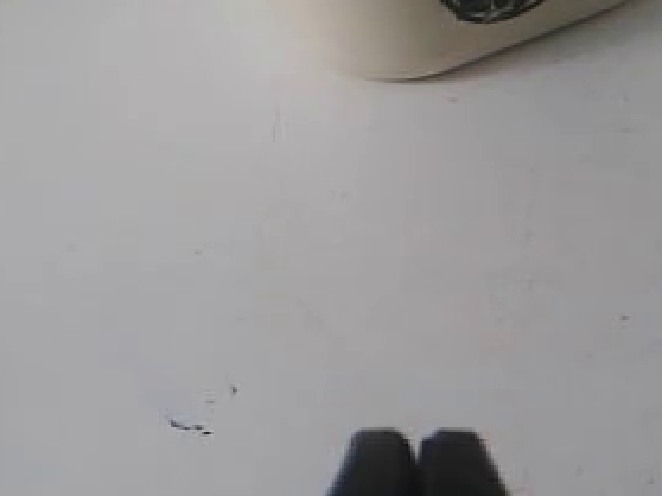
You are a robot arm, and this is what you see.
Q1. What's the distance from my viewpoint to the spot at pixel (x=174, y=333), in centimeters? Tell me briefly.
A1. The spot at pixel (x=174, y=333) appears at a camera distance of 38.2cm.

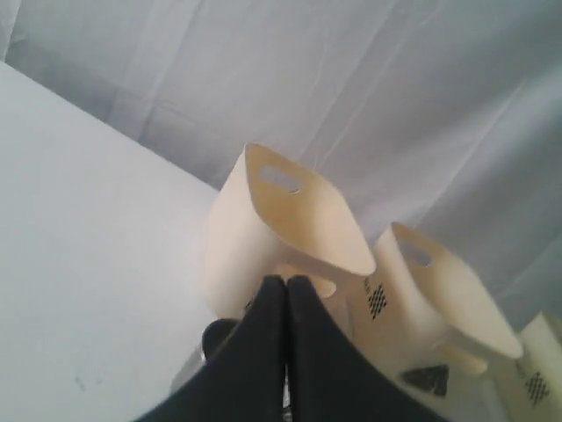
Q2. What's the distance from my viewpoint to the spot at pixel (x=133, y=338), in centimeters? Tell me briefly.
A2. The spot at pixel (x=133, y=338) appears at a camera distance of 42.7cm.

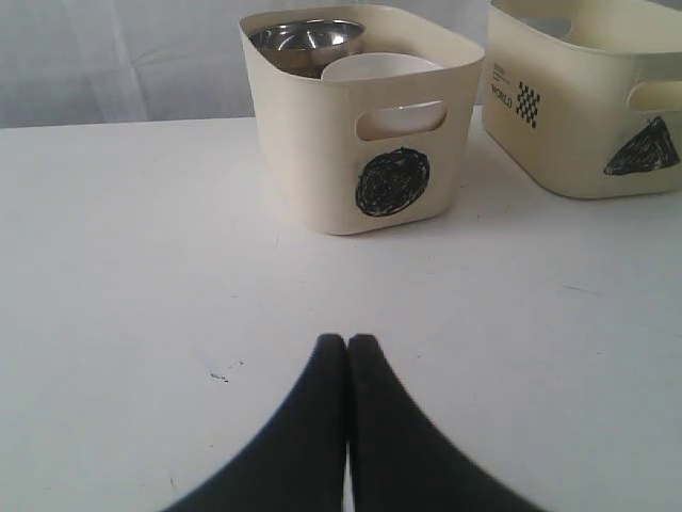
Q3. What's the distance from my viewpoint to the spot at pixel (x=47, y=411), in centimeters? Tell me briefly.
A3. The spot at pixel (x=47, y=411) appears at a camera distance of 30.8cm.

